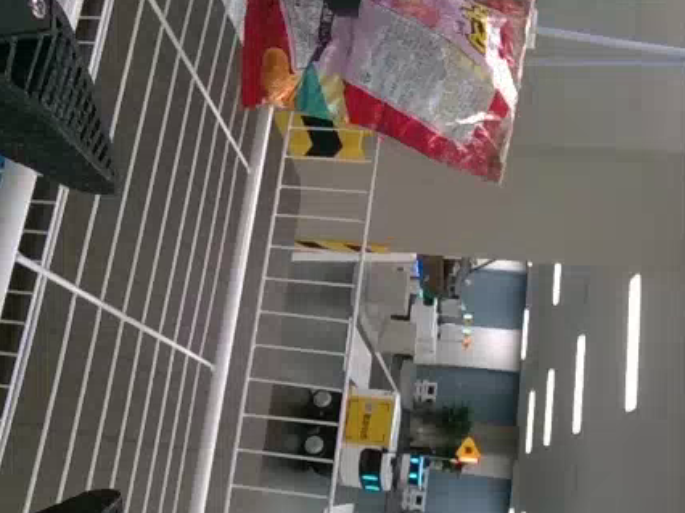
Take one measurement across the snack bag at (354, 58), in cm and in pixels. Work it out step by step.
True size ≈ 20.6 cm
Edge pixels: (245, 39), (519, 89)
Size in pixels = sqrt((519 - 245)^2 + (89 - 39)^2) = 279 px
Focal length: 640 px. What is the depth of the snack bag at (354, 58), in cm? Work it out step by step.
Distance = focal length * true size / size in pixels = 640 * 20.6 / 279 = 47.3 cm
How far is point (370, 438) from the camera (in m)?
4.703
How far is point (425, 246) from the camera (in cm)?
232.4
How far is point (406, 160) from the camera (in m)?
1.717
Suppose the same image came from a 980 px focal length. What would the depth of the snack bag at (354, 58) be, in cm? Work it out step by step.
Distance = focal length * true size / size in pixels = 980 * 20.6 / 279 = 72.4 cm
